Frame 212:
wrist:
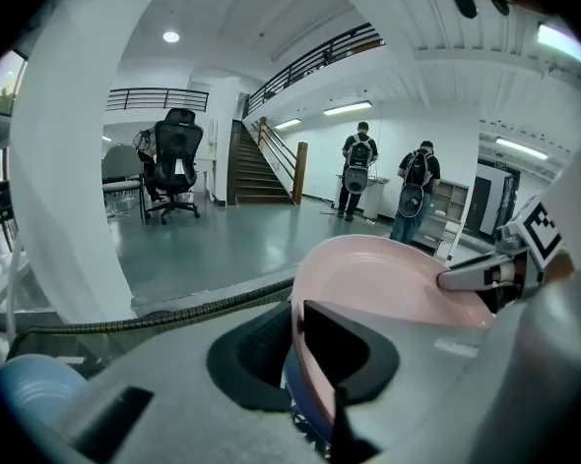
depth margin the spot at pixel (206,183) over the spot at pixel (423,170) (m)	1.35
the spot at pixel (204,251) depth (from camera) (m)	0.95
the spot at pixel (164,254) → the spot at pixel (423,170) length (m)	2.90
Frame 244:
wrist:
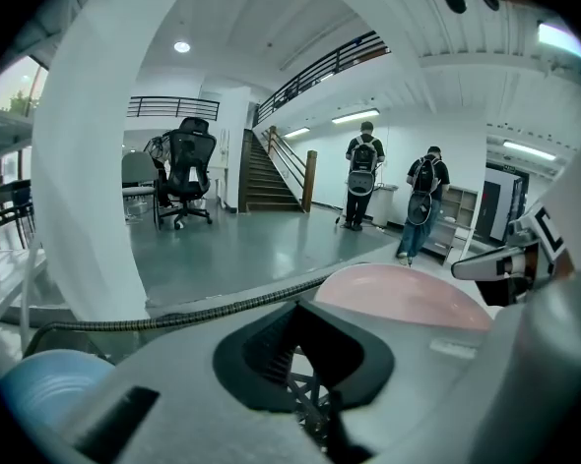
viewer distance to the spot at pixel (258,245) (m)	1.27
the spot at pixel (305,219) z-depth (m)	2.36
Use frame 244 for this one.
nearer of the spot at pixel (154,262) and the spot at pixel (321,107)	spot at pixel (154,262)
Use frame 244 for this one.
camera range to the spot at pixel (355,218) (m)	2.19
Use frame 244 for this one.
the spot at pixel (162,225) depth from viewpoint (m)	1.37
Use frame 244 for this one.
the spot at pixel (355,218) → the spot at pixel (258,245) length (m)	1.60
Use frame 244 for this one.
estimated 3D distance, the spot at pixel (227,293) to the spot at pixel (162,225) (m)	1.36
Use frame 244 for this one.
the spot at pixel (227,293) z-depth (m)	0.68
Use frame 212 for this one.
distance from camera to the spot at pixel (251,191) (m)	2.66
